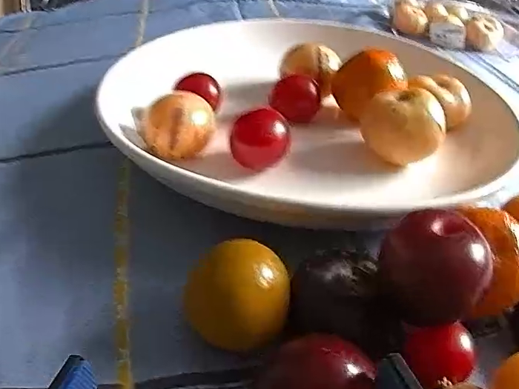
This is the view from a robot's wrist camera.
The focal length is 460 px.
- Which would survive longer if the image were gradually cropped from the left: the orange at <368, 73> or the cherry tomato at <261, 137>?
= the orange
- Seen from the camera, does reaching the orange at <368, 73> from its left put the hand between the cherry tomato at <261, 137> and the orange at <368, 73>?
= yes
- In a y-up frame laid over the photo, is the y component of the offset vector from the cherry tomato at <261, 137> toward the orange at <368, 73> positive or negative?
= positive
